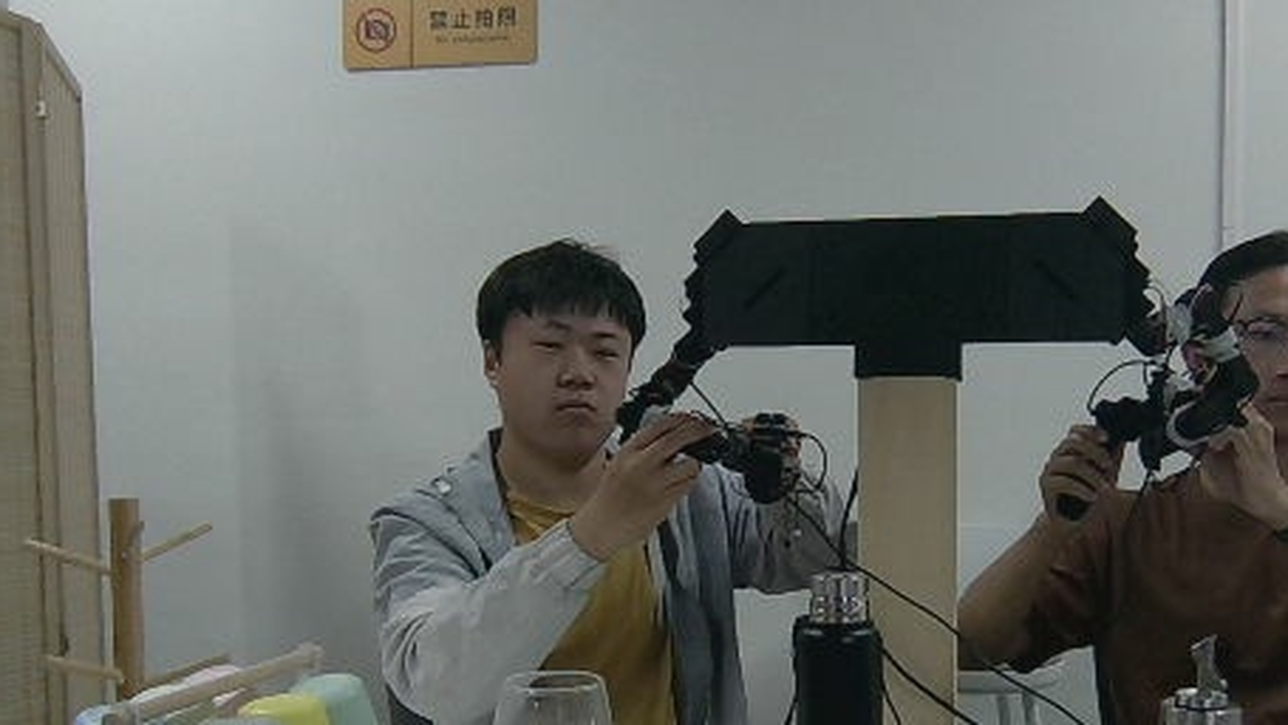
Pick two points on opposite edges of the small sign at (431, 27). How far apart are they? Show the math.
Real size ≈ 39.9 cm
Opposite edges: (342, 32), (537, 23)
Size in the image = √((537 − 342)² + (32 − 23)²) = 195 px
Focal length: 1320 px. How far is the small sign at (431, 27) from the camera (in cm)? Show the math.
Distance from the camera = focal length × real size / size in the image = 1320 × 39.9 / 195 = 270.1 cm
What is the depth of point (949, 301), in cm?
123.6
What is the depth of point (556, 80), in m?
2.587
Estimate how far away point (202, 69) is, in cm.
266.9
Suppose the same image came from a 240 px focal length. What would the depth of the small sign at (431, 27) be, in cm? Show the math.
Distance from the camera = focal length × real size / size in the image = 240 × 39.9 / 195 = 49.1 cm
